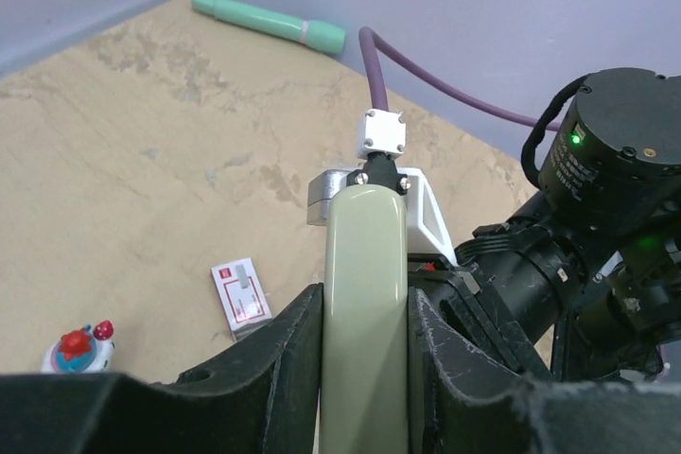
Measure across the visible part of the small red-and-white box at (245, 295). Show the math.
Real size ~ 3.7 cm
Endpoints: (223, 304), (262, 289)
Size in the image = sqrt((262 - 223)**2 + (304 - 289)**2) = 42 px
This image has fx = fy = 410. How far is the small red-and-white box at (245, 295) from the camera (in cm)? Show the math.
Depth = focal length * real size / size in the image = 410 * 3.7 / 42 = 36.1 cm
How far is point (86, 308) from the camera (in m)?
0.346
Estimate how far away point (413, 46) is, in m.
0.646
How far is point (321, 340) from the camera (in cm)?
12.6
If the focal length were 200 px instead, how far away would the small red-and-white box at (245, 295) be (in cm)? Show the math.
Depth = focal length * real size / size in the image = 200 * 3.7 / 42 = 17.6 cm
